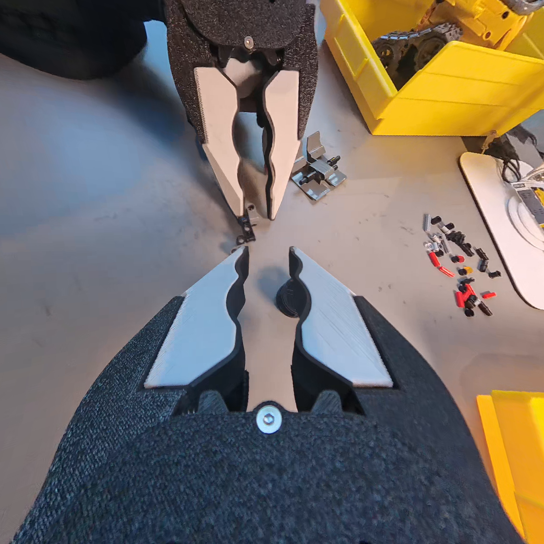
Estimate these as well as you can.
### Range to the surface at (419, 274)?
23.4 centimetres

### what is distance of the yellow bin located at (456, 88) to the camera
24.4 centimetres

### How far off is the surface at (419, 274) from the linkage located at (246, 231)?
18.1 centimetres

### Any idea how far the yellow bin located at (456, 88) is from the surface at (351, 419)?
34.9 centimetres

### Can you tell me which is farther away, the surface at (351, 419) or the surface at (310, 85)?
The surface at (310, 85)

### is the surface at (44, 188) more distant from the lens than the surface at (464, 306)
(Y/N)
N

### Give me the depth of the linkage located at (246, 231).
18.9 centimetres

